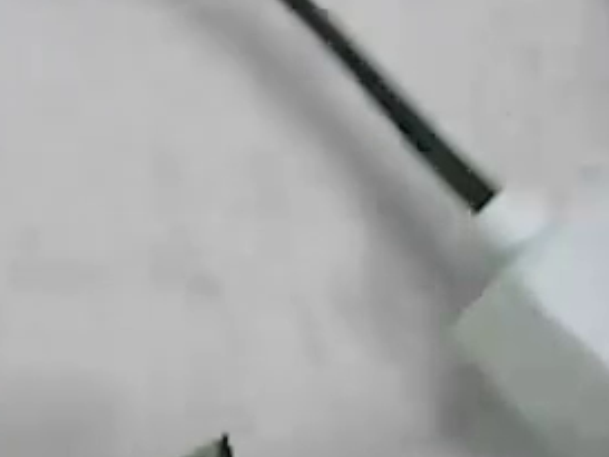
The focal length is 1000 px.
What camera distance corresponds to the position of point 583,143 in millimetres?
146

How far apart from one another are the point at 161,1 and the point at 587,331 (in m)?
0.08

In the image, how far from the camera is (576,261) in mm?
142

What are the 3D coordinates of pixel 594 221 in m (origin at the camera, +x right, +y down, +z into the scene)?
(0.041, -0.001, 0.145)

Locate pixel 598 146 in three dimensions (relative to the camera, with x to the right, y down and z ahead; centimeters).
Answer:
(4.2, -1.2, 14.6)

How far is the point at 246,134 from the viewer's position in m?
0.15

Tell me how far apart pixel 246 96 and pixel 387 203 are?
0.087ft

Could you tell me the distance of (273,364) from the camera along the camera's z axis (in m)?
0.16

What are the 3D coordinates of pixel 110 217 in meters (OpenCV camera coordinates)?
(-0.031, -0.002, 0.158)

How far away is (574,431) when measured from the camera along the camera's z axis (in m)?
0.14

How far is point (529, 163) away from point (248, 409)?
2.25 inches

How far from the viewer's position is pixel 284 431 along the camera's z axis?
0.16m

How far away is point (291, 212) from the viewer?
0.505ft

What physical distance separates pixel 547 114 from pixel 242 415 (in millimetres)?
65

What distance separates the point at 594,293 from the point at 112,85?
7.8 centimetres

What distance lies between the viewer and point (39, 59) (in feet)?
0.52

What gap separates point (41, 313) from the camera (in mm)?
162

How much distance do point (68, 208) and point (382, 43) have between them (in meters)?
0.06
